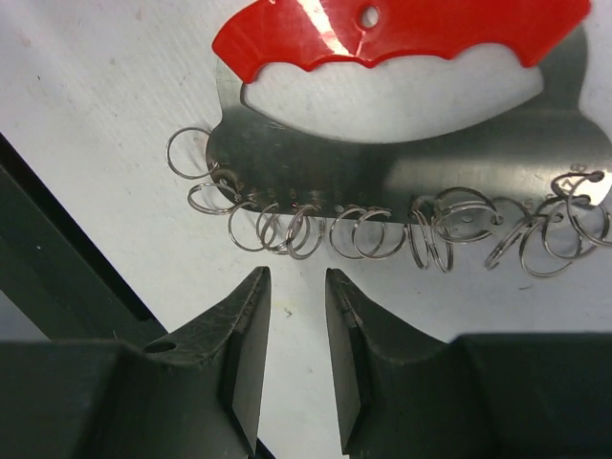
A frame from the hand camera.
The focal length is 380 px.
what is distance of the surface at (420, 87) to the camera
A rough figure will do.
126 millimetres
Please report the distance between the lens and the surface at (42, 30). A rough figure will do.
169 millimetres
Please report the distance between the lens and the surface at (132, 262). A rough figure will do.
237 millimetres
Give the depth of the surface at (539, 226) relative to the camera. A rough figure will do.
135 millimetres
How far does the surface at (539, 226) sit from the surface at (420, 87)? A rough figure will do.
66 millimetres
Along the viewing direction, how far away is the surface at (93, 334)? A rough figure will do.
308 millimetres
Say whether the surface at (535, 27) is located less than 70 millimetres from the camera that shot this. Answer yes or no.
no
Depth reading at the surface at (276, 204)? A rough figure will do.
170 millimetres
